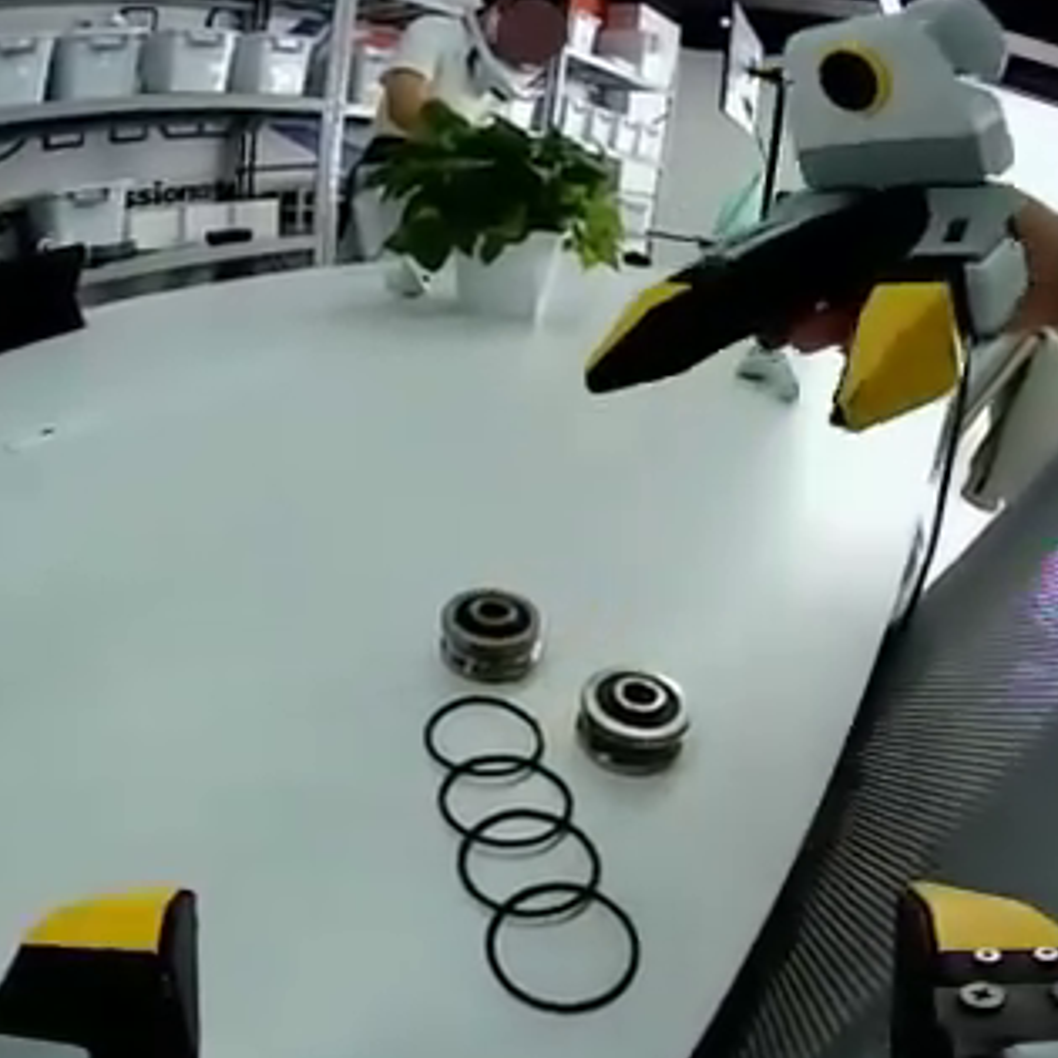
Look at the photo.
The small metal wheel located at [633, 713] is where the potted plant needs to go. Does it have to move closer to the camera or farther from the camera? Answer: Closer
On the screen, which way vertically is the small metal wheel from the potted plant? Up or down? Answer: Down
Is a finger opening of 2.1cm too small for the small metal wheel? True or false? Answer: True
